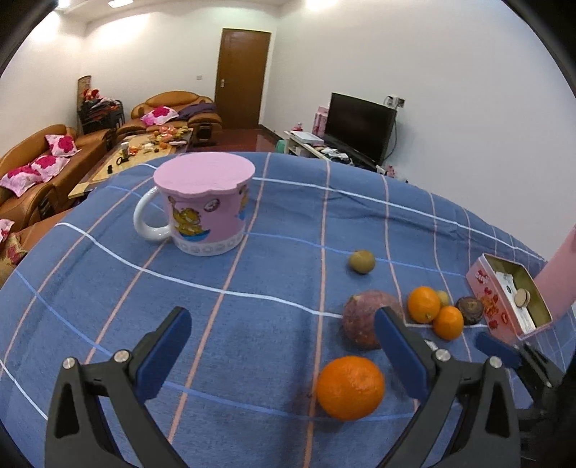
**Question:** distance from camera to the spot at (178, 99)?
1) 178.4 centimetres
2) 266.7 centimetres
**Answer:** 2)

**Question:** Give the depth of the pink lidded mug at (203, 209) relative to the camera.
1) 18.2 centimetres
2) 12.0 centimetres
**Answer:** 1)

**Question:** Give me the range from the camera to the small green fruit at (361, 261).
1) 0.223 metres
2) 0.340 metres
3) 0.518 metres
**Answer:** 1)

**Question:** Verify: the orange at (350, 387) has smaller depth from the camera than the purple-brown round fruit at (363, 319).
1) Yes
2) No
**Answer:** 1)

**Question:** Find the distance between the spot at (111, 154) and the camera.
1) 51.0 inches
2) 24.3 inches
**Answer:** 1)

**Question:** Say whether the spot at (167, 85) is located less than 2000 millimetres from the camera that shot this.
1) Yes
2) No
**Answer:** 2)

